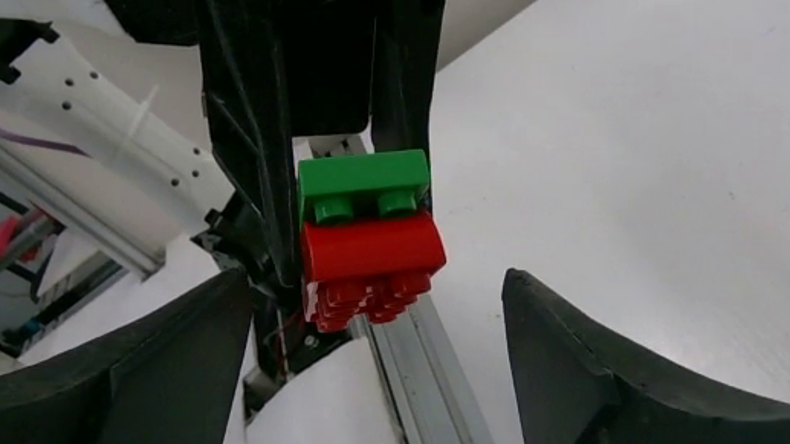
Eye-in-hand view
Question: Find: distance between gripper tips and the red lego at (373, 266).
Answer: 1.0 cm.

